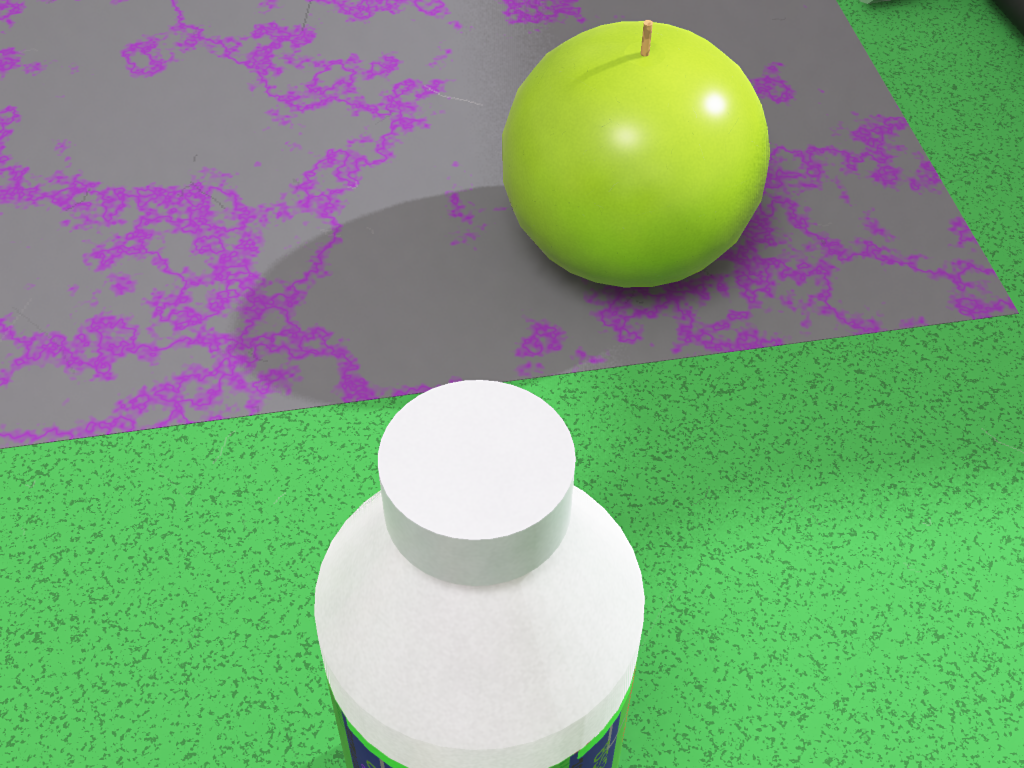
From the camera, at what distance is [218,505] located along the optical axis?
0.349m

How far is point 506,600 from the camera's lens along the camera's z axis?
20.0cm

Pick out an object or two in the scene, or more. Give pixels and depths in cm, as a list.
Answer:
- bottle (479,596): 19.9 cm

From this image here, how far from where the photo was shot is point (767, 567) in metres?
0.338

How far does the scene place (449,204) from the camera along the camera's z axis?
1.397ft

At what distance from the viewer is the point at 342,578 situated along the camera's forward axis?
217 millimetres

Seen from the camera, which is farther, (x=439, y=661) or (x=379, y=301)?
(x=379, y=301)

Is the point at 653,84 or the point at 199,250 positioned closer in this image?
the point at 653,84

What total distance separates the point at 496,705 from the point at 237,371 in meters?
0.199

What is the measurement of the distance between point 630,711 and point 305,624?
3.33 inches

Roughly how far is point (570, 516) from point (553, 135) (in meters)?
0.178

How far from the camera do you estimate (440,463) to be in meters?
0.194

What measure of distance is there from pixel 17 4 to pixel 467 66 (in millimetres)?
179

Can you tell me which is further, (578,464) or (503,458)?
(578,464)

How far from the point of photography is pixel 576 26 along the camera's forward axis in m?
0.490

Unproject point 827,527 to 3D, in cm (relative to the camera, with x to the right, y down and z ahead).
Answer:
(8.5, 3.9, 34.6)

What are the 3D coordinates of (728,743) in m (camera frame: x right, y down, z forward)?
(0.052, 0.086, 0.307)

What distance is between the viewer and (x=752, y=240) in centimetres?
41.6
